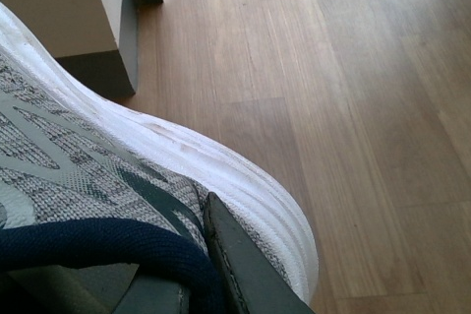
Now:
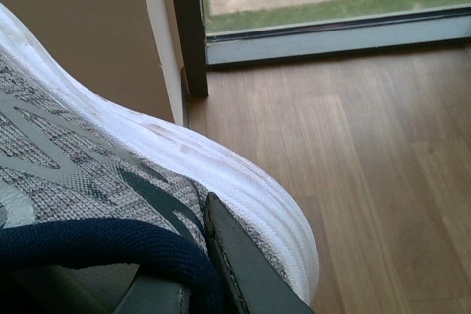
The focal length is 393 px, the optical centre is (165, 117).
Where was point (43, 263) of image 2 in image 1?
on the gripper
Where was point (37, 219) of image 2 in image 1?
on the gripper
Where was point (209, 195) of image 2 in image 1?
on the gripper
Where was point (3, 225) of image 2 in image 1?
on the gripper
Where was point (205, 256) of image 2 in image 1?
on the gripper
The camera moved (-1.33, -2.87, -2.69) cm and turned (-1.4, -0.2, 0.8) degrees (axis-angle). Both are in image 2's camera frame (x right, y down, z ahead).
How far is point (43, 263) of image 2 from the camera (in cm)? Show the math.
Match in image 1: it moves with the camera, so can't triangulate
Estimated depth ≈ 6.5 cm
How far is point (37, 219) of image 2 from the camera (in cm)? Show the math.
Match in image 1: it moves with the camera, so can't triangulate
Estimated depth ≈ 6.8 cm
